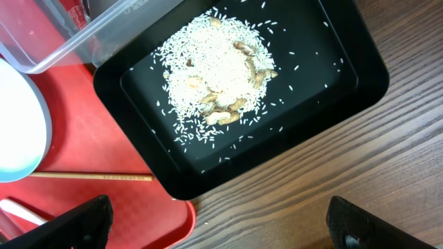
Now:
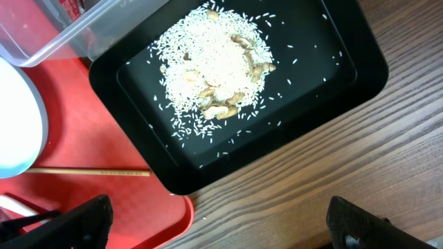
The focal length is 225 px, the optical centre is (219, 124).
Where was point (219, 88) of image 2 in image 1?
[221, 94]
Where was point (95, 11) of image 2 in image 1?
[102, 19]
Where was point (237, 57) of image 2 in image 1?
[239, 63]
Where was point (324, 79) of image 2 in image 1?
[326, 86]
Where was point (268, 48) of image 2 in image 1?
[270, 54]
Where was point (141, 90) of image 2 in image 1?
[144, 96]
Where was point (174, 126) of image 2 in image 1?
[177, 131]
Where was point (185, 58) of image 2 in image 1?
[187, 64]
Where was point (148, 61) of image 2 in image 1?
[151, 67]
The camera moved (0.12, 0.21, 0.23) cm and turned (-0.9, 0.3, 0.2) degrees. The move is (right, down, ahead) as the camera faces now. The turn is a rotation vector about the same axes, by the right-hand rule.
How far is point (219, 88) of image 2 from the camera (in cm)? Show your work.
In image 1: (221, 94)
Lens distortion: small
With the camera's turn undone = (221, 94) rotated by (0.9, -0.3, -0.2) degrees = (220, 90)
Disparity in y = 90 - 88 = 2 px, too small to triangulate
Estimated depth: about 26.7 cm
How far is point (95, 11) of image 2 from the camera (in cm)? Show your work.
In image 1: (102, 19)
Lens distortion: small
With the camera's turn undone = (102, 19) rotated by (0.9, -0.3, -0.2) degrees = (99, 15)
Disparity in x = 99 - 95 = 4 px, too small to triangulate
Estimated depth: about 16.5 cm
